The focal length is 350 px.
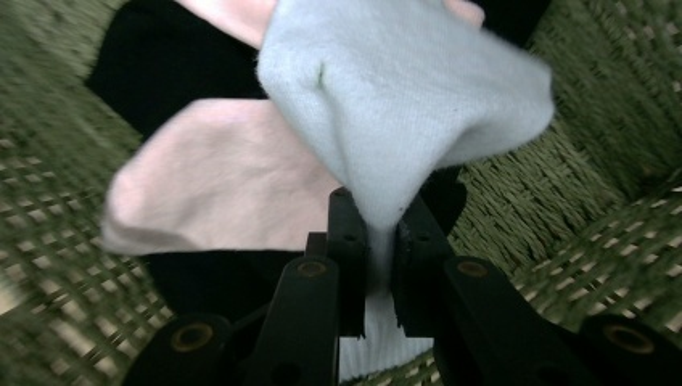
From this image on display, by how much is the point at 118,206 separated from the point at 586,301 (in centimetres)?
20.3

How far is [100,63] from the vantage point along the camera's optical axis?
17.2cm

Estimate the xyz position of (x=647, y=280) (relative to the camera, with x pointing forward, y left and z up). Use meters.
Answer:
(0.128, -0.113, -0.032)

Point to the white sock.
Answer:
[402,97]

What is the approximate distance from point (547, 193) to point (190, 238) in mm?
179

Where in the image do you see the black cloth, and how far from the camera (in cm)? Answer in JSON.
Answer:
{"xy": [152, 55], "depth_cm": 16.6}

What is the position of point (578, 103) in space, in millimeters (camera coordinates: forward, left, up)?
(162, -111, 42)

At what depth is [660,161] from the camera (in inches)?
6.45

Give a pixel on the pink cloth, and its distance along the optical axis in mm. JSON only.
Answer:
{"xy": [217, 179], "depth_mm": 159}

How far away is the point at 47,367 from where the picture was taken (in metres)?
0.12

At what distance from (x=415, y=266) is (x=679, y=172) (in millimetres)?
162

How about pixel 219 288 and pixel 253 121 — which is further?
pixel 219 288

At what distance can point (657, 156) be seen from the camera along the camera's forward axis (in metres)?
0.16

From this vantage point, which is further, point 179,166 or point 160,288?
point 160,288

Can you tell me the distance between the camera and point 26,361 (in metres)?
0.12

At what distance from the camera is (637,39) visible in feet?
0.48

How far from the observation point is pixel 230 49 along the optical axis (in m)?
0.16

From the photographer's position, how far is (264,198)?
166 millimetres

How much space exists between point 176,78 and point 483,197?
16.2cm

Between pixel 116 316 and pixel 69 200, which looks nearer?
pixel 116 316
